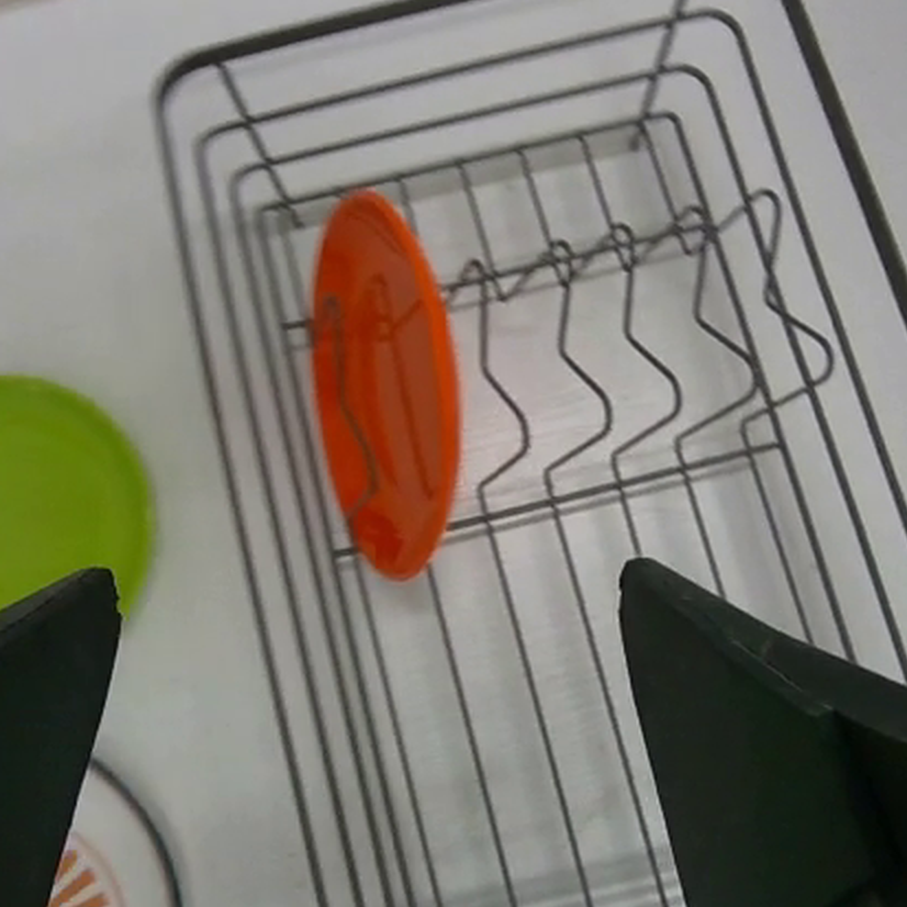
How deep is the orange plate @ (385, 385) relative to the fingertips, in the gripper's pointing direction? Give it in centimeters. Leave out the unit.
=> 15
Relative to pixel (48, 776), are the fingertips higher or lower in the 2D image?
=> Higher
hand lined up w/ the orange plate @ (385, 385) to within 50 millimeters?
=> Nope
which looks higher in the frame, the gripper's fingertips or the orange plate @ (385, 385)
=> The orange plate @ (385, 385)
